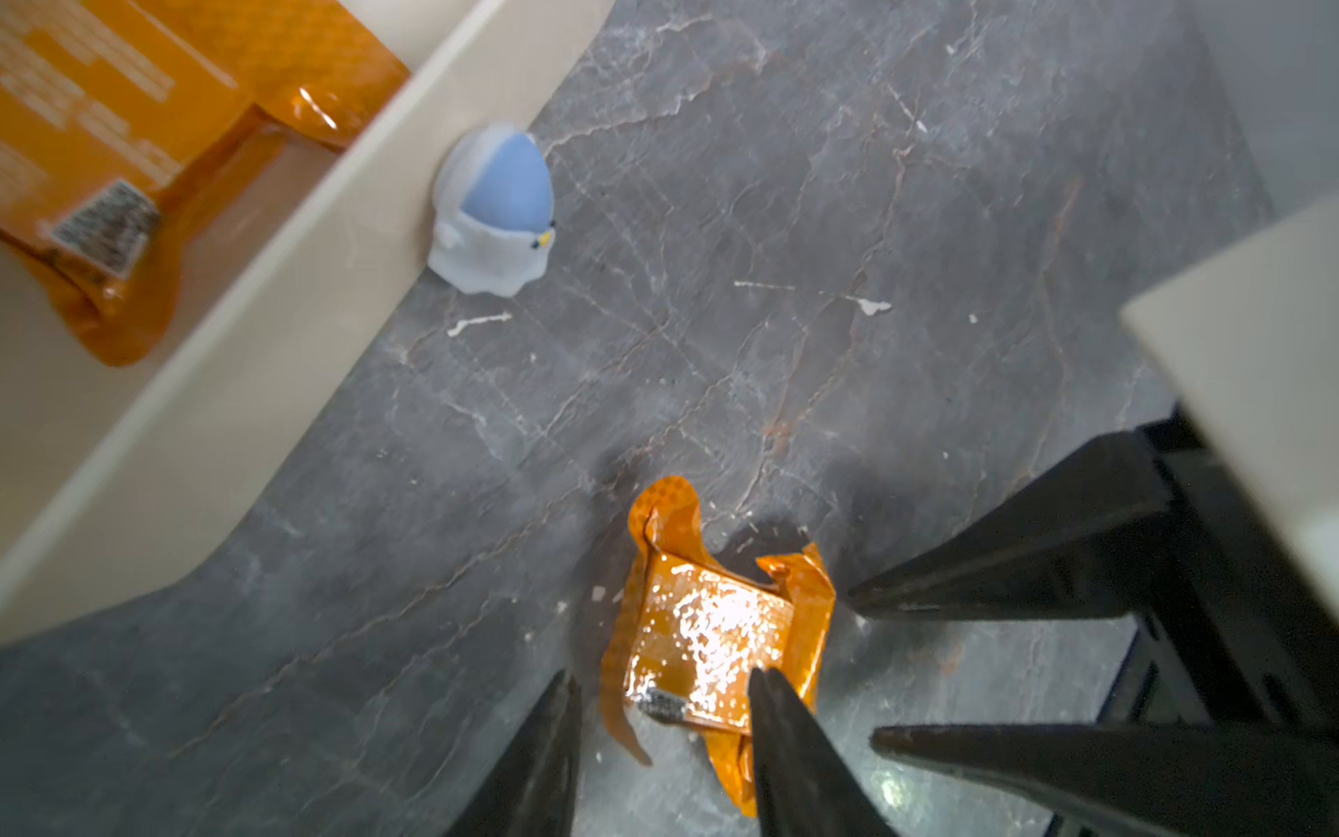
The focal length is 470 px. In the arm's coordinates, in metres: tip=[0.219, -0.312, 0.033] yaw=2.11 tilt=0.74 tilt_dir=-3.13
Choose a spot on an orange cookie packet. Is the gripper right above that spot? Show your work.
Orange cookie packet: pixel (704, 626)
Going straight down, the gripper lands at: (648, 673)
Gap right in the picture ≈ 0.014 m
Gap up in the picture ≈ 0.008 m
Picture right, in the arm's axes = (cos(yaw), sin(yaw)) = (cos(2.11), sin(2.11)) = (-0.513, 0.858)
Picture up, in the arm's axes = (-sin(yaw), cos(yaw)) = (-0.858, -0.513)
Move = gap right · picture right + gap up · picture up = 0.014 · (-0.513, 0.858) + 0.008 · (-0.858, -0.513) = (-0.014, 0.008) m
Target = tip + move = (0.219, -0.312) + (-0.014, 0.008) = (0.205, -0.304) m
Length of the move = √((-0.014)² + 0.008²) = 0.016 m
Lined up (within 0.02 m)? 0.016 < 0.02, so yes
